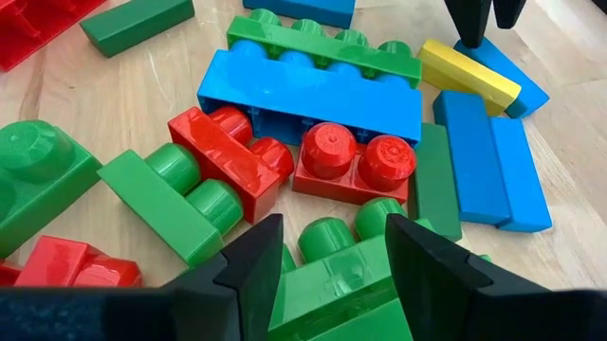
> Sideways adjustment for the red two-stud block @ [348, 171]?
Right: 0.5 in.
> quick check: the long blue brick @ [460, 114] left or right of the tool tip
Right.
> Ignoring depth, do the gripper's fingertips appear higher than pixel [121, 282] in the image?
Yes.
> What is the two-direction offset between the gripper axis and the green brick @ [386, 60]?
Right: 1.6 in, then up: 2.1 in.
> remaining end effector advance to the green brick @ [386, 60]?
4.5 in.
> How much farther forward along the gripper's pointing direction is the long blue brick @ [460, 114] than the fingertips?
4.2 in.
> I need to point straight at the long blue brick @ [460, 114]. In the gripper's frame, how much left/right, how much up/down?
Right: 3.6 in, then up: 0.8 in.
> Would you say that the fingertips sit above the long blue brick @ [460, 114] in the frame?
No.
